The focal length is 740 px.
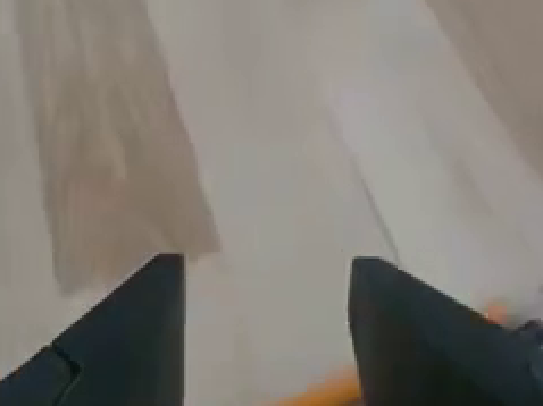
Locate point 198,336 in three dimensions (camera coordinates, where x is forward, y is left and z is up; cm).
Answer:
(18.9, 1.9, -3.4)

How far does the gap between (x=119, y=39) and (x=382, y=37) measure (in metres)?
0.086

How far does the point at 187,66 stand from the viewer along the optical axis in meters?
0.235

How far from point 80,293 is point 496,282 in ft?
0.351

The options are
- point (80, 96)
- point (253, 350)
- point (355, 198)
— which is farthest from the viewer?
point (80, 96)

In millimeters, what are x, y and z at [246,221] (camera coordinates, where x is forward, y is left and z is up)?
(204, 8, -5)

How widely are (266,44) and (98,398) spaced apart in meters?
0.186

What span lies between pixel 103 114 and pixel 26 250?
50 mm

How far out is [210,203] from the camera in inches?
8.19

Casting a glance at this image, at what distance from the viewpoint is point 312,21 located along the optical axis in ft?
0.788

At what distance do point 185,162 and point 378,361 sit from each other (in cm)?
13.0

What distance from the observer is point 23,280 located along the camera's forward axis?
20.0 centimetres

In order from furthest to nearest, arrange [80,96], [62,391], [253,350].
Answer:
[80,96] → [253,350] → [62,391]

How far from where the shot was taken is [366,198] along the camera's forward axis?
0.675 ft

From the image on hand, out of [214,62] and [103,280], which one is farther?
[214,62]

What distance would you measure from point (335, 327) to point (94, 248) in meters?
0.069

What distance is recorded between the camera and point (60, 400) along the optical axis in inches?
2.49

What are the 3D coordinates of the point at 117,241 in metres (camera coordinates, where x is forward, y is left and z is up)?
(0.204, 0.044, -0.011)

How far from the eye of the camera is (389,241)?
199 millimetres

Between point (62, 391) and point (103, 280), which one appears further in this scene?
point (103, 280)

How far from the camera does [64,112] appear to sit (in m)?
0.229

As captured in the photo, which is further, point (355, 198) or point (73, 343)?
point (355, 198)

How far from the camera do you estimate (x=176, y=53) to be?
0.780ft
